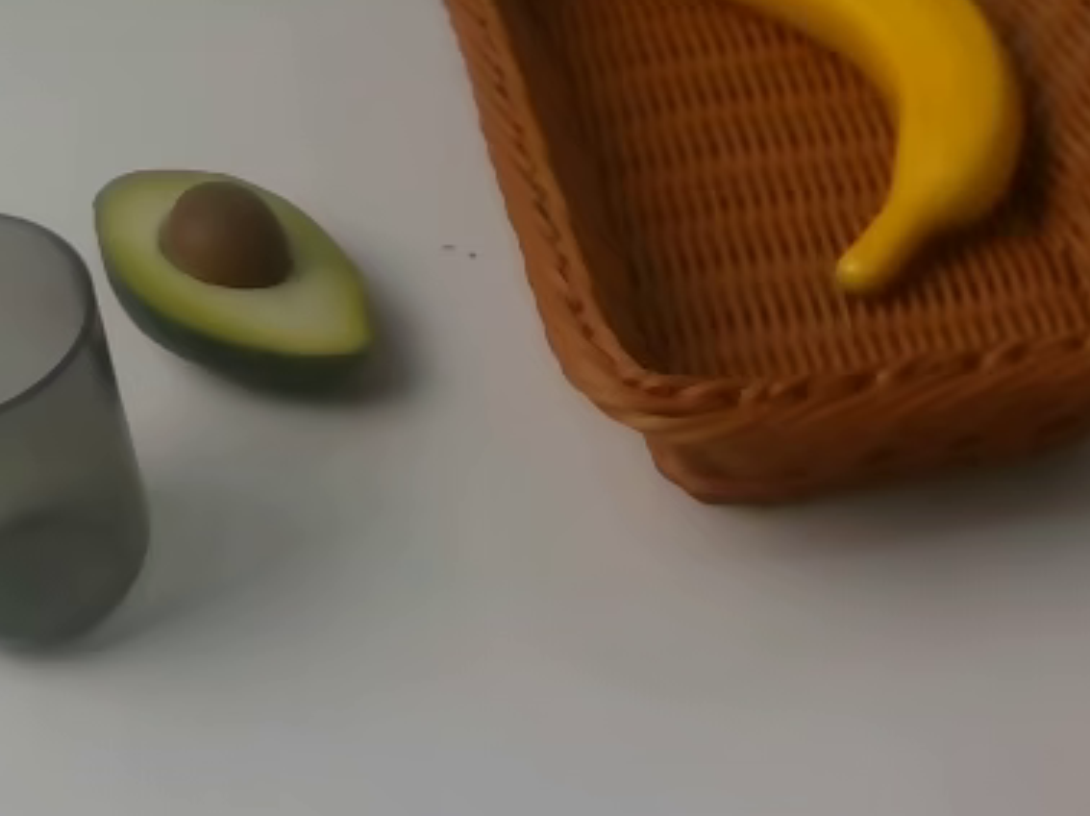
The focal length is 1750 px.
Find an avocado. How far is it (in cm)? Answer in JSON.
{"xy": [223, 269], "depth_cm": 49.6}
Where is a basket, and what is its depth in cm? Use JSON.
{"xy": [690, 160], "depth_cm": 55.4}
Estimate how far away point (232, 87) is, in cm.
60.5
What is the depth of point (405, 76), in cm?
60.6
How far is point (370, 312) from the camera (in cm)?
53.4
